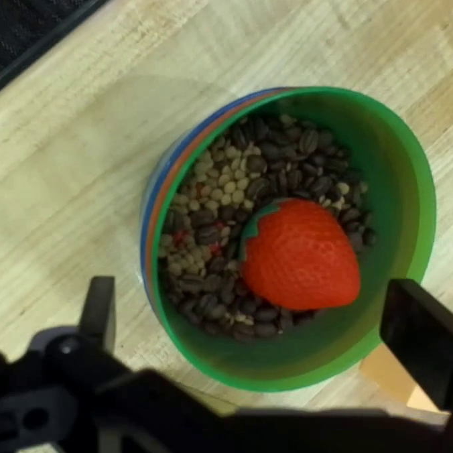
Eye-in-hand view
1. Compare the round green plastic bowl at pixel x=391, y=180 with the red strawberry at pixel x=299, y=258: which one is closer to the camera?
The red strawberry
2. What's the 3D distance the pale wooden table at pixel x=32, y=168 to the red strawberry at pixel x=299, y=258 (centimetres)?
11.6 centimetres
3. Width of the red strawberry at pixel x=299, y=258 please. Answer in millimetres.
45 millimetres
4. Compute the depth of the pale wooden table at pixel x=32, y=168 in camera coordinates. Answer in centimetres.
20.9 centimetres
